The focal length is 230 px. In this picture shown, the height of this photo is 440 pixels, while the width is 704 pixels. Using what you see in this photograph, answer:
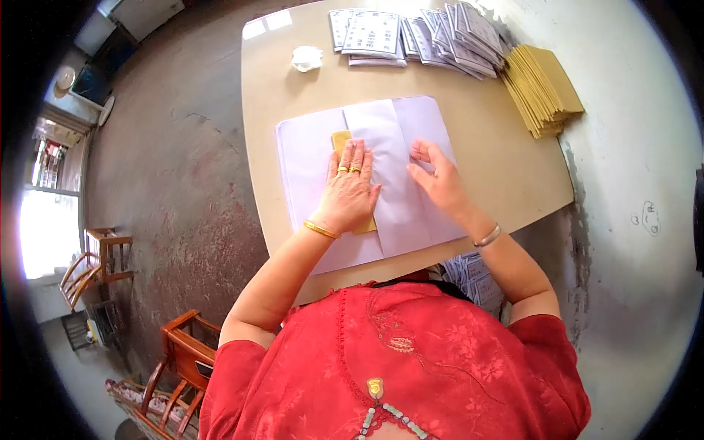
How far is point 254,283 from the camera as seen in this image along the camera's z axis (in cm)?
30.3

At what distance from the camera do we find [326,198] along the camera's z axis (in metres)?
0.359

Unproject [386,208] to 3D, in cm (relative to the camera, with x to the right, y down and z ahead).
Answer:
(3.3, -2.5, 39.5)

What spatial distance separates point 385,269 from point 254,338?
25.2 cm

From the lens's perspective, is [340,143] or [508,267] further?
[340,143]

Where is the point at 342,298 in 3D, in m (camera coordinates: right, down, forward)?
(-0.033, 0.098, 0.282)

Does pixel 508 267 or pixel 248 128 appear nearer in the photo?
pixel 508 267

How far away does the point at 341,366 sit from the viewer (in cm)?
18.7

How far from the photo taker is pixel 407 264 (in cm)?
40.6

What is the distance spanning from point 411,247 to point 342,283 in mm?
141

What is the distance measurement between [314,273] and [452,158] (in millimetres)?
338

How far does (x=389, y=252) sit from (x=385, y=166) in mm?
154

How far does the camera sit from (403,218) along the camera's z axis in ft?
1.310

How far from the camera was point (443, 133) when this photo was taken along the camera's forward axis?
40.4cm

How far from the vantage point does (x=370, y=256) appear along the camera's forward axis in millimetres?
396

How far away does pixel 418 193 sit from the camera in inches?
15.87

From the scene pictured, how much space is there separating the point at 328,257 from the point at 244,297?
162 mm

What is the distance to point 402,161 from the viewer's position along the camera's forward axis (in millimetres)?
400

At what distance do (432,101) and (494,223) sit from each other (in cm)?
27.9

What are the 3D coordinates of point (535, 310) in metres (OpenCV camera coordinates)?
(0.275, 0.142, 0.271)
